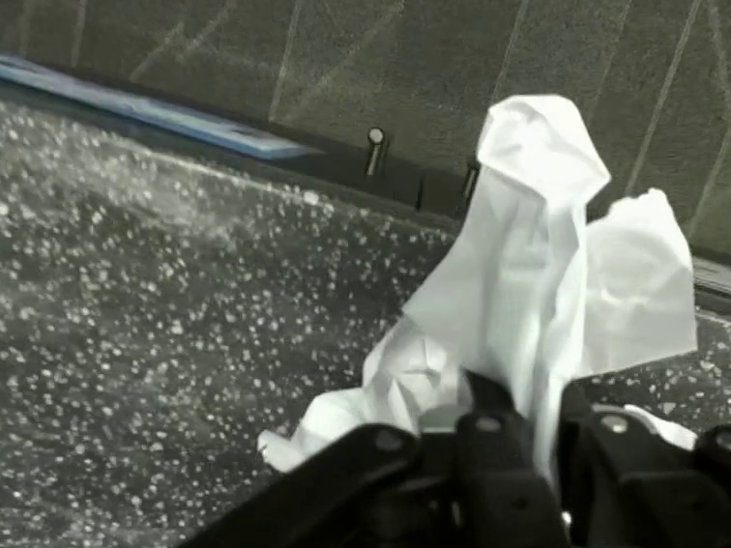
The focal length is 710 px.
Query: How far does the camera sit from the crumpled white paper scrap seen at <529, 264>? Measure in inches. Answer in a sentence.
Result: Measured from the camera, the crumpled white paper scrap seen at <529, 264> is 5.9 in away.
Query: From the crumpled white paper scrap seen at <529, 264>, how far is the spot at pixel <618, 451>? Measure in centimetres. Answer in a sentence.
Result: In the real scene, the crumpled white paper scrap seen at <529, 264> and the spot at pixel <618, 451> are separated by 4.5 cm, point to point.
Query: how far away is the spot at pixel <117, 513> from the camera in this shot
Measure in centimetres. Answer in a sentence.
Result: From where the picture was taken, the spot at pixel <117, 513> is about 25.0 cm away.
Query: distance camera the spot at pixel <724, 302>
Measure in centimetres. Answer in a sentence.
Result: From where the picture was taken, the spot at pixel <724, 302> is about 22.2 cm away.
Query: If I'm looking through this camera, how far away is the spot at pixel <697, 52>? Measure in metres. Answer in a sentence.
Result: From the viewpoint of this photo, the spot at pixel <697, 52> is 0.999 m away.
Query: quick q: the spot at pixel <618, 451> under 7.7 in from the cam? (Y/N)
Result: Y
